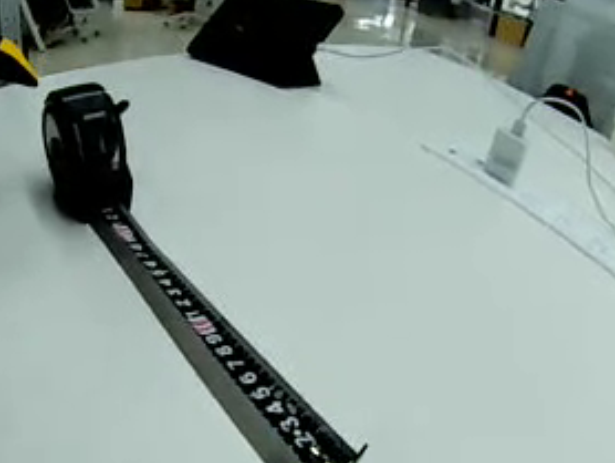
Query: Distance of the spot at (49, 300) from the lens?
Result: Roughly 23.4 cm.
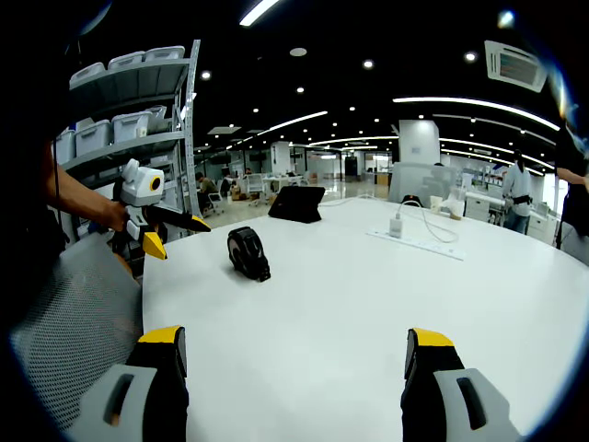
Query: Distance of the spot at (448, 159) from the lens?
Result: Roughly 442.8 cm.
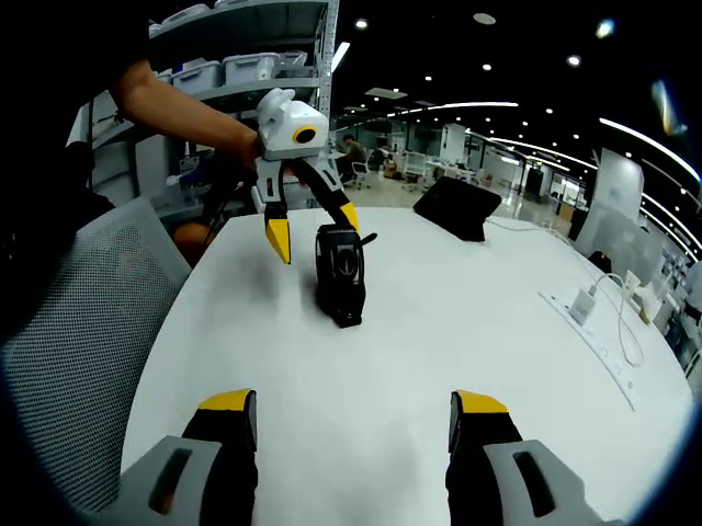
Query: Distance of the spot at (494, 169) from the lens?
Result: Roughly 439.7 cm.
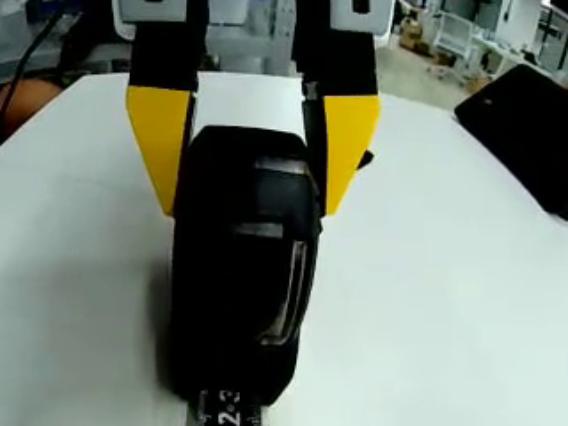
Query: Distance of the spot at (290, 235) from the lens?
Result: Roughly 10.6 cm.
